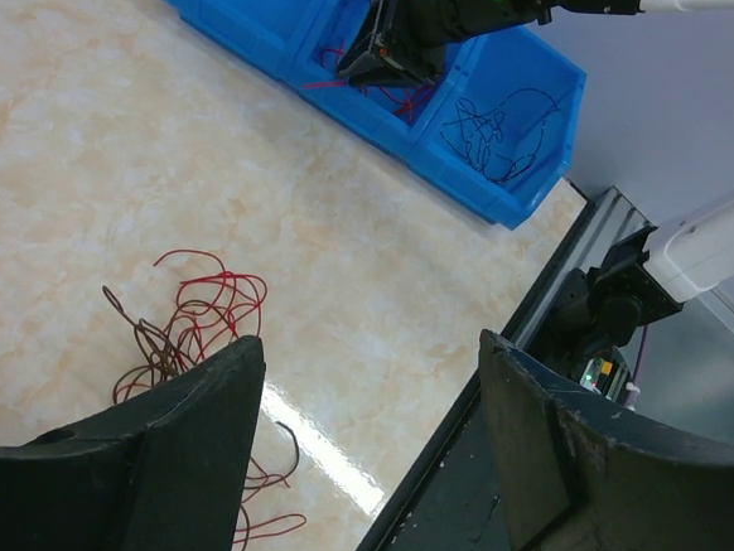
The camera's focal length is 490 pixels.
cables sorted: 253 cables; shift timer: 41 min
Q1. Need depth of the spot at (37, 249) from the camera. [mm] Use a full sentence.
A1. Measured from the camera, the spot at (37, 249) is 372 mm away.

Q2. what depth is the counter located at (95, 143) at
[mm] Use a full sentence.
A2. The range from the camera to the counter located at (95, 143) is 432 mm.

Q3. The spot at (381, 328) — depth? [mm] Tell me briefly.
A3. The spot at (381, 328) is at a depth of 470 mm.

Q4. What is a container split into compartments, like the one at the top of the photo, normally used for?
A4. It is used for sorting and storing small items separately.

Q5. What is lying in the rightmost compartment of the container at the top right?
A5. A tangled dark wire or cord

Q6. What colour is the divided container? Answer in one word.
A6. Blue

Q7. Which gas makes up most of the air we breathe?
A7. Nitrogen

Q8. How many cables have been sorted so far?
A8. 253 cables

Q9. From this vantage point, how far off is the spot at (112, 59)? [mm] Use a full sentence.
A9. The image puts the spot at (112, 59) at a depth of 479 mm.

